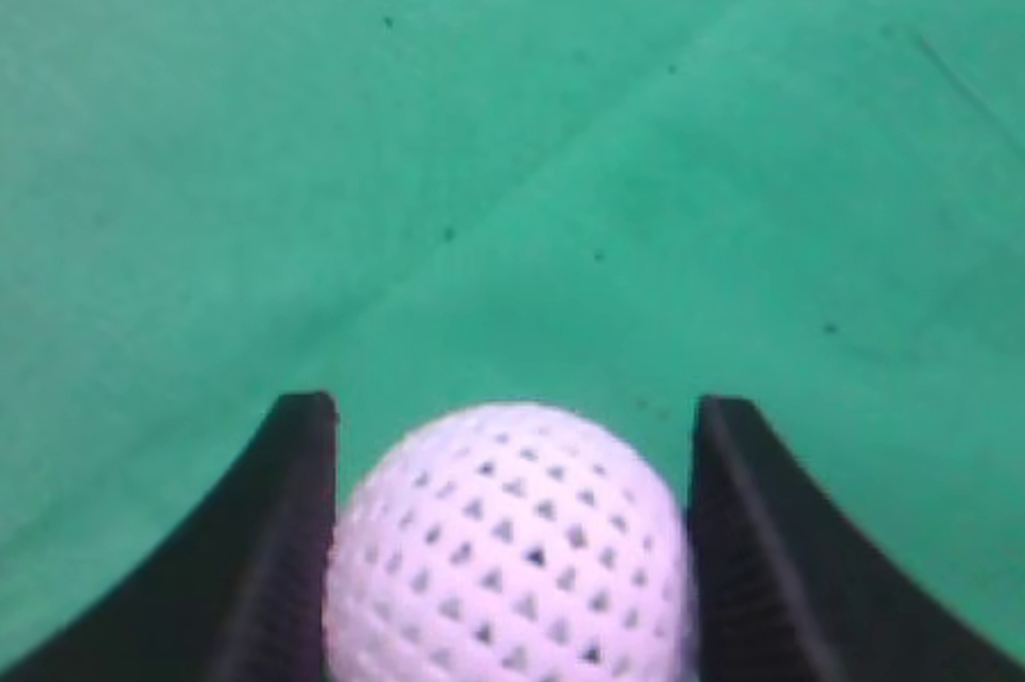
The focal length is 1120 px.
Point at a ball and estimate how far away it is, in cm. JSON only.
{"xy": [507, 589], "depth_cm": 9.7}
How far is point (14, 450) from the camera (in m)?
0.142
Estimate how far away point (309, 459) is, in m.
0.101
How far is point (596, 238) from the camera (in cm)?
14.9
